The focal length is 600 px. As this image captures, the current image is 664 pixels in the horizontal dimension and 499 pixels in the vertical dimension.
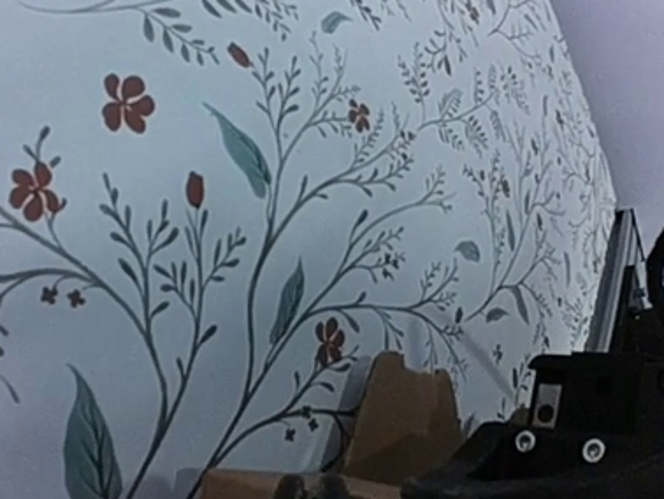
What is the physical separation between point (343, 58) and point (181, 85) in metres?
0.085

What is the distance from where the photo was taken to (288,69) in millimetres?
196

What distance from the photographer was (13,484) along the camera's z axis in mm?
104

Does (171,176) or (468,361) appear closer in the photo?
(171,176)

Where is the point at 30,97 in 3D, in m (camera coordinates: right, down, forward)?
(-0.068, -0.033, 0.120)

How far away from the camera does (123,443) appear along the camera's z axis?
12.7 centimetres

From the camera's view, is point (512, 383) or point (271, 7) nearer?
point (271, 7)

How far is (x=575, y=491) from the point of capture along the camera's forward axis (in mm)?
114

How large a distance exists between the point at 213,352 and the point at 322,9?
0.454ft

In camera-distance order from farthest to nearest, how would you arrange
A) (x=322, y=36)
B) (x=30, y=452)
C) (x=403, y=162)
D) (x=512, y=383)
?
(x=512, y=383) → (x=403, y=162) → (x=322, y=36) → (x=30, y=452)

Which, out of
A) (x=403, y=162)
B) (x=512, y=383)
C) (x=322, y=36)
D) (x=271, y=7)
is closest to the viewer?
(x=271, y=7)

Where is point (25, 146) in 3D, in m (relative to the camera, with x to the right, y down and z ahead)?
(-0.067, -0.022, 0.118)

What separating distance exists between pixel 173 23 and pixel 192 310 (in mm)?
80

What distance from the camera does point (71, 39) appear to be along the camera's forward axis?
13.0 centimetres

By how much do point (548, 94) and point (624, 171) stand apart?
25.2 cm

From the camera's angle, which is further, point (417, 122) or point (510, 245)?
point (510, 245)

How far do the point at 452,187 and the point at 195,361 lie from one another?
0.558ft

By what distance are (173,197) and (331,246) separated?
64 mm

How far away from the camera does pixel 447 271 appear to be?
0.260 m

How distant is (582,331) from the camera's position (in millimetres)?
424

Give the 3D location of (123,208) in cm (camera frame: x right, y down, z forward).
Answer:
(-5.0, -0.9, 13.7)

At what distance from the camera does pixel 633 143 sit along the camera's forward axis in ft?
2.057

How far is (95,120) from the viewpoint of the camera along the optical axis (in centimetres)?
13.4
